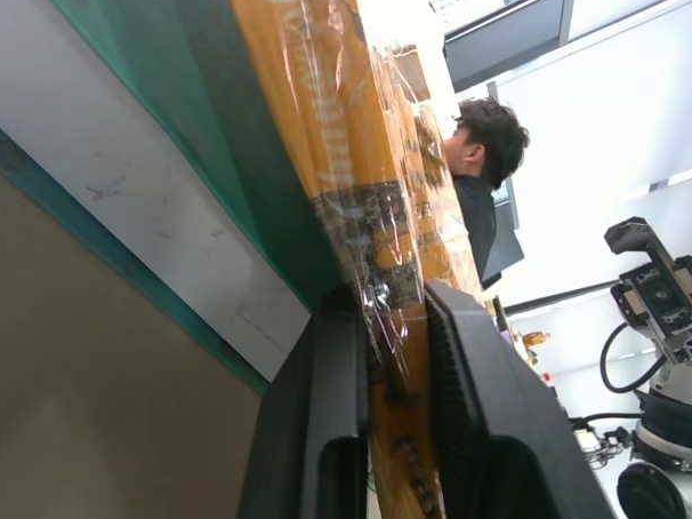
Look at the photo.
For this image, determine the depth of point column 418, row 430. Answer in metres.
0.081 m.

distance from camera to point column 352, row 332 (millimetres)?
72 mm.

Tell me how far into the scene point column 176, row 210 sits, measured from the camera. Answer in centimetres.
8.8 cm.

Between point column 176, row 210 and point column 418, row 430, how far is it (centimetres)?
6.2 cm.

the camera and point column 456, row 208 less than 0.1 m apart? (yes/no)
No.

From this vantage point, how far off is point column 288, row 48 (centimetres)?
7.5 cm.

